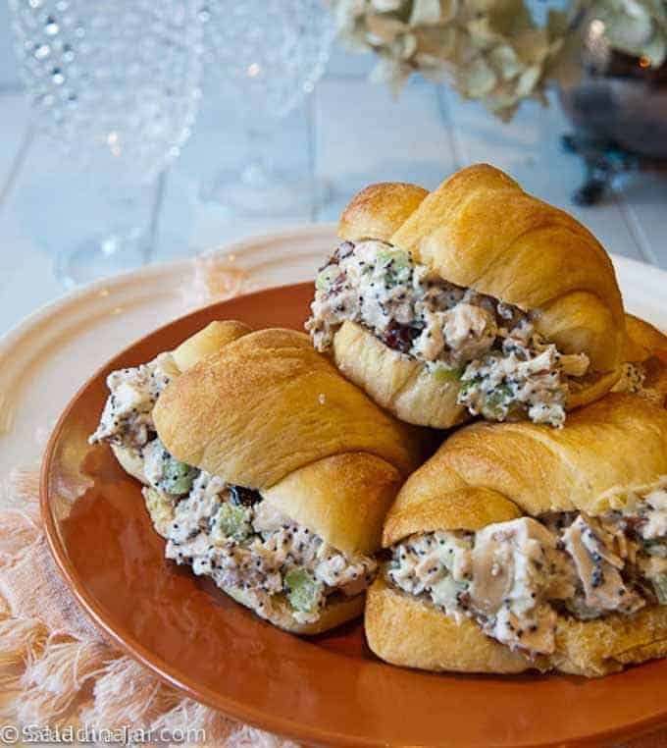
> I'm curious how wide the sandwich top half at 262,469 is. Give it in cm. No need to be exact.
8
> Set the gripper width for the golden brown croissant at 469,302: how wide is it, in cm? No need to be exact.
10
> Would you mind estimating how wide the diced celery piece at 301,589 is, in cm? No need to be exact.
1
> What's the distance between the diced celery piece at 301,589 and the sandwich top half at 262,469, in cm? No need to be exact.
4
